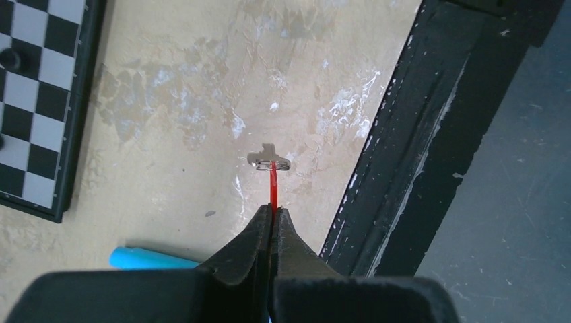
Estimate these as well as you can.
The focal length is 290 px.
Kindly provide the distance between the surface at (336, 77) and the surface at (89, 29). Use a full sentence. The surface at (336, 77) and the surface at (89, 29) sit about 26.5 cm from each other.
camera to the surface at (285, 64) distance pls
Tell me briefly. The surface at (285, 64) sits 31.4 cm from the camera.
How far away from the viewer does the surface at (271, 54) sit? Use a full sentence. The camera sees the surface at (271, 54) at a depth of 31.3 cm.
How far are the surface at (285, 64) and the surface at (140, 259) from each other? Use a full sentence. The actual distance between the surface at (285, 64) and the surface at (140, 259) is close to 28.3 cm.
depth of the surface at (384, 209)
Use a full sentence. Seen from the camera, the surface at (384, 209) lies at a depth of 32.9 cm.
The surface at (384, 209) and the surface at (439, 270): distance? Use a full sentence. Measured point to point, the surface at (384, 209) and the surface at (439, 270) are 9.9 cm apart.
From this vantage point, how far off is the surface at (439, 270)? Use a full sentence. From the lens, the surface at (439, 270) is about 33.5 cm away.
